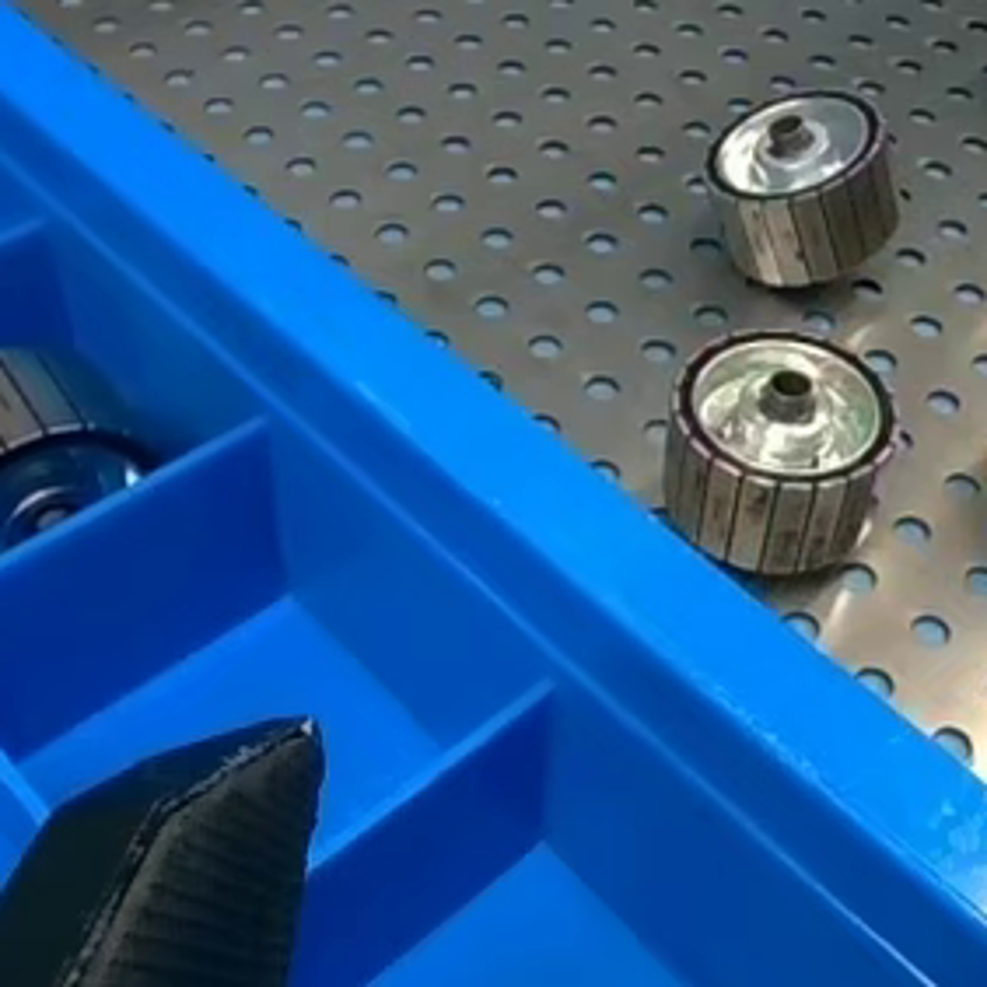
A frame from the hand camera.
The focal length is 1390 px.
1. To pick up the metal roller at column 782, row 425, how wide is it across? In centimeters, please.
3.4 centimeters
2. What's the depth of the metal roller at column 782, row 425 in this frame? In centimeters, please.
22.8 centimeters
